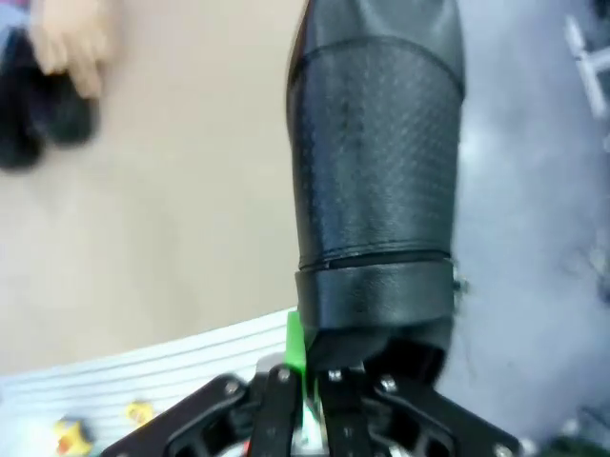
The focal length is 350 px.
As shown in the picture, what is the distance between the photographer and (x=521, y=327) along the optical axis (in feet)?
4.71

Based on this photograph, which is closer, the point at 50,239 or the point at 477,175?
the point at 50,239

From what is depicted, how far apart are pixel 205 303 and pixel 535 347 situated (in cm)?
173.6

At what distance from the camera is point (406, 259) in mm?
104

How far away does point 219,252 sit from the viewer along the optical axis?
0.44 metres

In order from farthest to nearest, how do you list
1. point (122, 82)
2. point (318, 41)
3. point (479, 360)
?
point (479, 360) → point (122, 82) → point (318, 41)

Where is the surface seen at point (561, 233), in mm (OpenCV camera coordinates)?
(1264, -4, 1376)

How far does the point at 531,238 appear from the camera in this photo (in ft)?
4.52

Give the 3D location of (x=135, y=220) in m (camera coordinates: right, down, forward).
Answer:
(-0.229, -0.019, 0.434)

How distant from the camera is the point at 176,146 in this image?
0.42 m

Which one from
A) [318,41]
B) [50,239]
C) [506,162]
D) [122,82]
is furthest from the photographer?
[506,162]

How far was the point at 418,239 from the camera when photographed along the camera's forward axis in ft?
0.35

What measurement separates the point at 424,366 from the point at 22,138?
516 millimetres

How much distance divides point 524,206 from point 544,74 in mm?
599

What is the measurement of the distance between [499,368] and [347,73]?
181.9 centimetres

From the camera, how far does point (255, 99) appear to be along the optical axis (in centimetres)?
41.4

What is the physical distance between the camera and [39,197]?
42.4cm

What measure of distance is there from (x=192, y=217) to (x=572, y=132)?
1.71 meters

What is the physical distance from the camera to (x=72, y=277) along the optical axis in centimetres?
44.3

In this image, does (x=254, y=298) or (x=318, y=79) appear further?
(x=254, y=298)

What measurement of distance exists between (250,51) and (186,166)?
171 mm

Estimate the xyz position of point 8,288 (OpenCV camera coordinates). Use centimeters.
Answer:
(-51.9, 9.4, 44.3)

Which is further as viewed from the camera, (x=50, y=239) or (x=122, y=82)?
(x=50, y=239)
